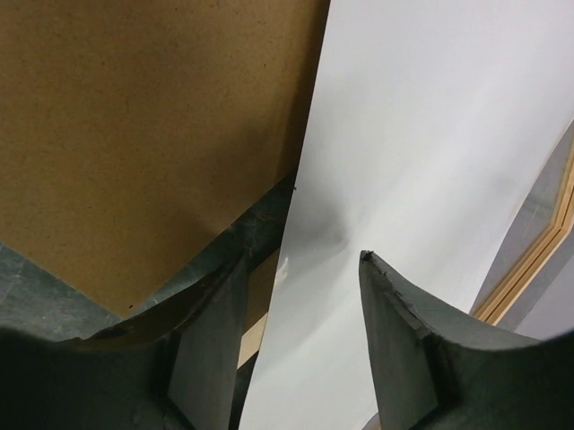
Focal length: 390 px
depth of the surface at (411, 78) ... 0.152 metres
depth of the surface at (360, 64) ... 0.131 metres
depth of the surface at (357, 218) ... 0.166 metres
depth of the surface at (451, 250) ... 0.265 metres
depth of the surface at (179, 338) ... 0.070 metres
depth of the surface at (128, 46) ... 0.097 metres
